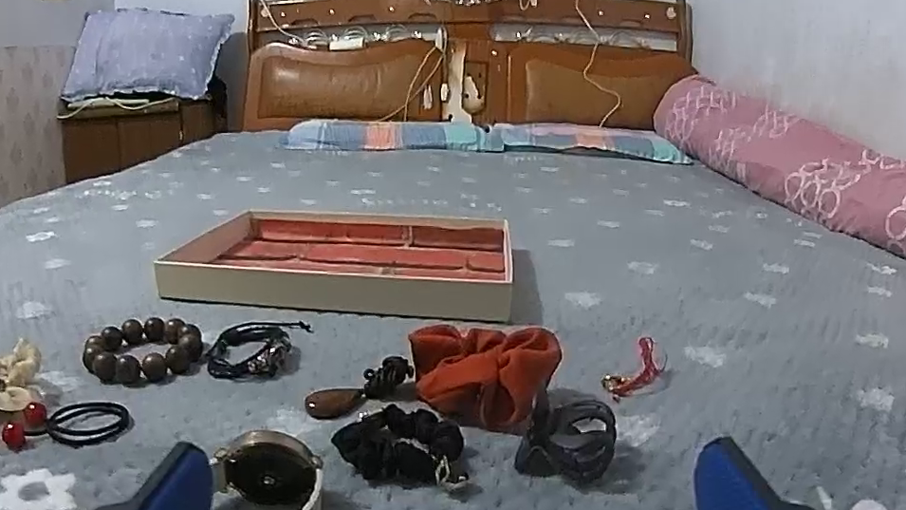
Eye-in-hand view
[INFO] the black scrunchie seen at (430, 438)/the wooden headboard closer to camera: The black scrunchie.
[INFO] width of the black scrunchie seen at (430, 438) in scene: 6.8 cm.
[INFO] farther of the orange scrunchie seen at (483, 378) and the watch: The orange scrunchie.
